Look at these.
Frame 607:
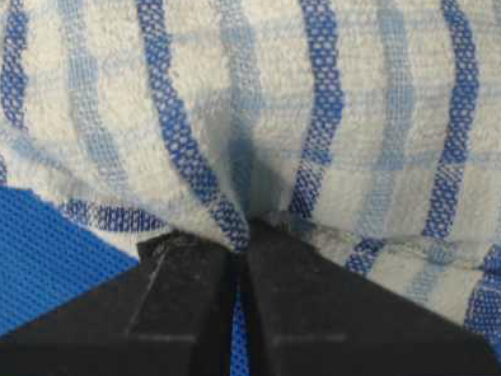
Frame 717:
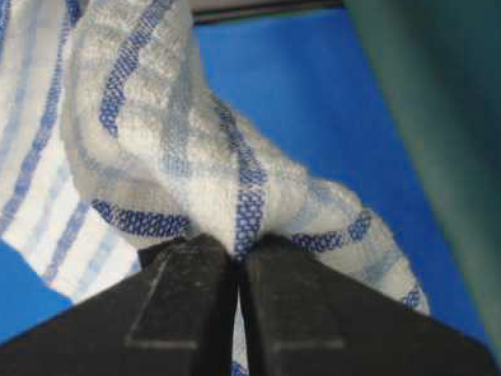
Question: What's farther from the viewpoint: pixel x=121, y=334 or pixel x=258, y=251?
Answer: It would be pixel x=258, y=251.

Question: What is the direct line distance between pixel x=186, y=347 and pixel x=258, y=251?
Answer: It's about 4.1 centimeters.

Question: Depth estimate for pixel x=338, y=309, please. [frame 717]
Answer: I'd say 10.0 centimeters.

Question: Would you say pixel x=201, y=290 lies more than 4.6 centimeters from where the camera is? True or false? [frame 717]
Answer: true

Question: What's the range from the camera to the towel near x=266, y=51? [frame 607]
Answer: 12.8 centimeters from the camera.

